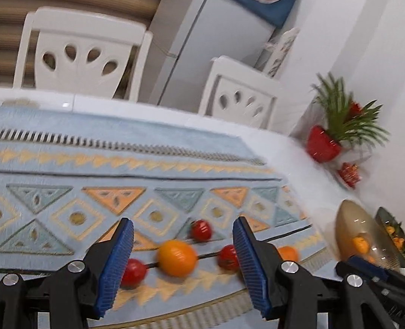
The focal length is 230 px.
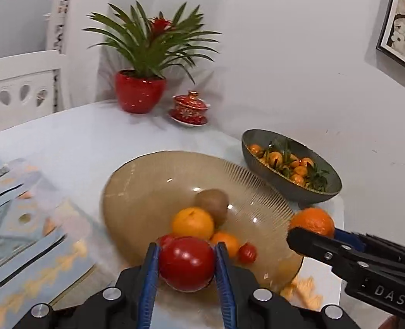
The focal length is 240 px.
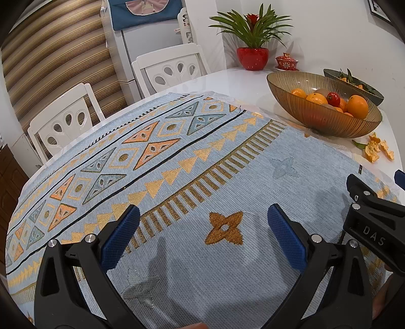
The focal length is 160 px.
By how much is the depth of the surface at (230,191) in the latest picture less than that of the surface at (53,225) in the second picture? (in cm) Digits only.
9.6
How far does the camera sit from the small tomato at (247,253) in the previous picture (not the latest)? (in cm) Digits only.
30.2
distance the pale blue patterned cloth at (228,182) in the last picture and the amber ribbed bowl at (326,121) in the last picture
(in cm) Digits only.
16.9
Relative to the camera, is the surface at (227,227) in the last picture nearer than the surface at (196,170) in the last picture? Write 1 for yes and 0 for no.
1
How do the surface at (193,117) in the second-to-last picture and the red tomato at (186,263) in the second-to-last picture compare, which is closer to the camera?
red tomato at (186,263) in the second-to-last picture
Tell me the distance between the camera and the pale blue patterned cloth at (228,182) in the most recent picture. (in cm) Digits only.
17.2
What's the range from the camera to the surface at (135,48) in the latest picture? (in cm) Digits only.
79.3
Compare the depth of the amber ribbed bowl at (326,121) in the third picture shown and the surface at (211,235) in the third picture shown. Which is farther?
amber ribbed bowl at (326,121) in the third picture shown
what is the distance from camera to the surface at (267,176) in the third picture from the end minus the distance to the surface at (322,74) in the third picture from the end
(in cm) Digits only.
-28.9
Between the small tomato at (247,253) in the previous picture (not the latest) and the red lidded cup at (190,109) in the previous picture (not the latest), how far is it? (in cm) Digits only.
44.9
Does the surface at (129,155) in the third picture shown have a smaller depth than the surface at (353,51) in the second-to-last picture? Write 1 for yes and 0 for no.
1
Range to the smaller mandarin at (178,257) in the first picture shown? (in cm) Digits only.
22.5
